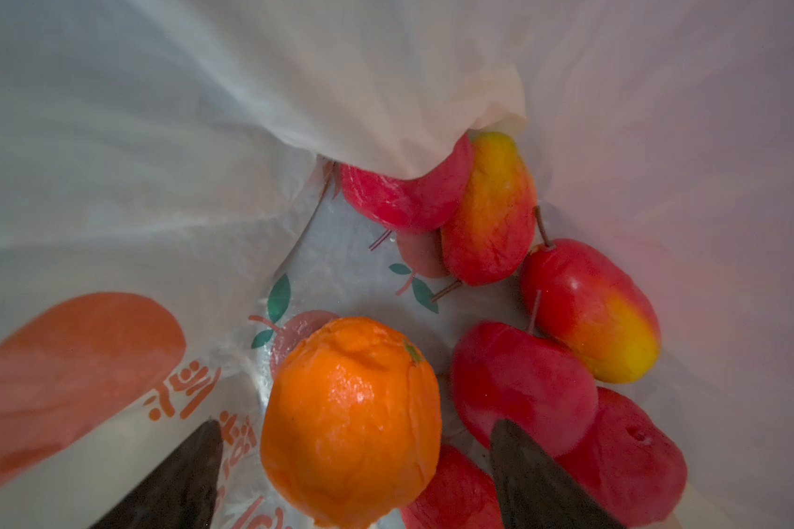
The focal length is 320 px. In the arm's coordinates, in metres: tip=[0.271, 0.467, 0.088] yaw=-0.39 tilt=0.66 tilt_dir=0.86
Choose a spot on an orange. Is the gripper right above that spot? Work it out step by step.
Orange: at (351, 420)
Spot straight below the gripper: (352, 427)
Error right in the image ≈ 0.000 m
Error up in the image ≈ 0.001 m
Image right, in the arm's axes = (cos(yaw), sin(yaw)) = (cos(-0.39), sin(-0.39)) = (0.925, -0.380)
Image up, in the arm's axes = (-sin(yaw), cos(yaw)) = (0.380, 0.925)
Move = error right × image right + error up × image up = 0.000 × (0.925, -0.380) + 0.001 × (0.380, 0.925) = (0.000, 0.001) m
Target = tip + move = (0.271, 0.467) + (0.000, 0.001) = (0.271, 0.468) m
Distance to move = √(0.000² + 0.001²) = 0.001 m
Lined up (within 0.02 m)? 0.001 < 0.02, so yes
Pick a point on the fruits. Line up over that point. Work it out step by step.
Fruits: at (523, 385)
Spot straight below the gripper: (352, 427)
Error right in the image ≈ 0.077 m
Error up in the image ≈ 0.006 m
Image right, in the arm's axes = (cos(yaw), sin(yaw)) = (cos(-0.39), sin(-0.39)) = (0.925, -0.380)
Image up, in the arm's axes = (-sin(yaw), cos(yaw)) = (0.380, 0.925)
Move = error right × image right + error up × image up = 0.077 × (0.925, -0.380) + 0.006 × (0.380, 0.925) = (0.074, -0.024) m
Target = tip + move = (0.271, 0.467) + (0.074, -0.024) = (0.345, 0.443) m
Distance to move = √(0.074² + (-0.024)²) = 0.078 m
Lined up before the move (within 0.02 m)? 0.078 ≥ 0.02, so no
